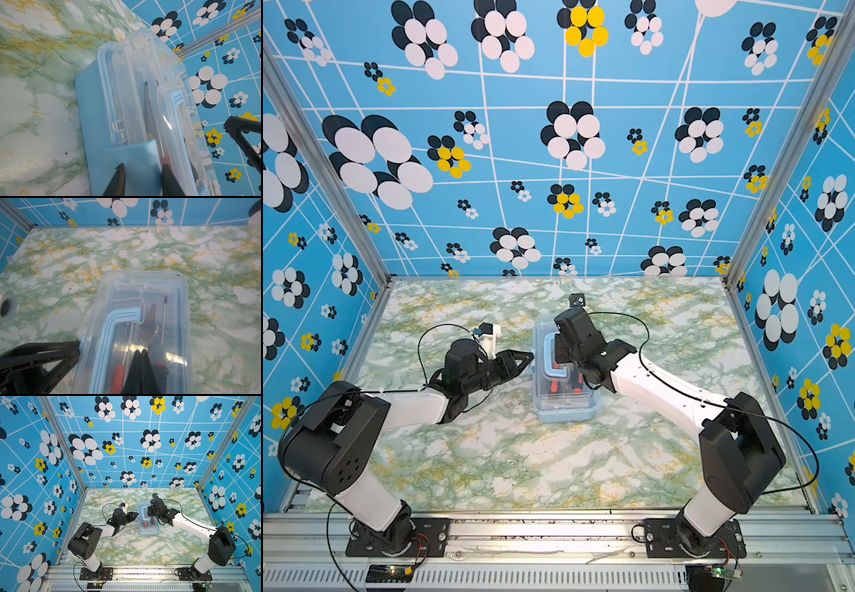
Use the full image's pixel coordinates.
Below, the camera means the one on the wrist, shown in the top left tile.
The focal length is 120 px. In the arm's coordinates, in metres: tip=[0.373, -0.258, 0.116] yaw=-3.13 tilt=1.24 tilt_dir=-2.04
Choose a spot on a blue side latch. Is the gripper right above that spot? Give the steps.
Blue side latch: at (136, 156)
Spot straight below the gripper: (142, 170)
Offset right in the picture ~ -0.006 m
Offset up in the picture ~ 0.010 m
Picture right, in the arm's axes = (cos(yaw), sin(yaw)) = (cos(-3.13), sin(-3.13)) = (-1.000, -0.012)
Picture up, in the arm's axes = (-sin(yaw), cos(yaw)) = (0.012, -1.000)
Move = offset right * picture right + offset up * picture up = -0.006 * (-1.000, -0.012) + 0.010 * (0.012, -1.000) = (0.006, -0.010) m
Goal = tip + move = (0.373, -0.258) + (0.006, -0.010) = (0.379, -0.268) m
Distance to move = sqrt(0.006**2 + (-0.010)**2) = 0.012 m
Lined up (within 0.02 m)? 0.012 < 0.02, so yes
